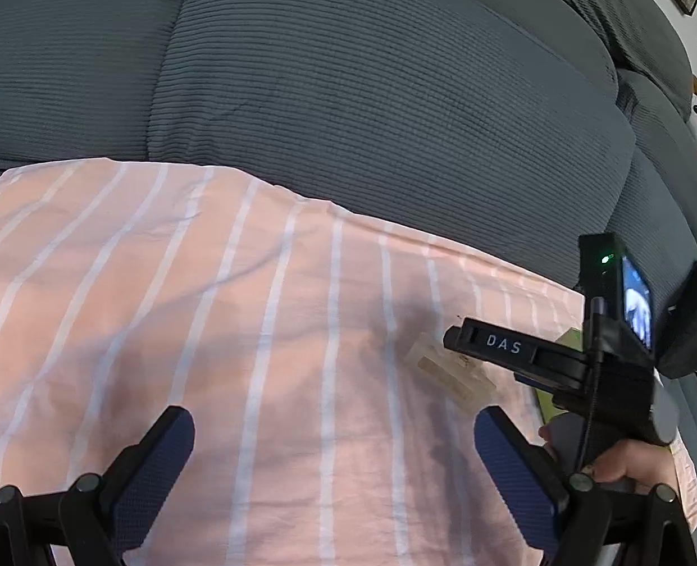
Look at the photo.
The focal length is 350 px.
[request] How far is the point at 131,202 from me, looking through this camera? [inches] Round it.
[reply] Approximately 11 inches
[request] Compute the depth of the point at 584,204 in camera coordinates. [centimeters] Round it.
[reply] Approximately 41 centimeters
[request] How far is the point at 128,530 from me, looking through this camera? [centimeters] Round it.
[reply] Approximately 5 centimeters
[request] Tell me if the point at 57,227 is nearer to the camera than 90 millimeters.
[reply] No
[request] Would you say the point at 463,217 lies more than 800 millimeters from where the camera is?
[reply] No
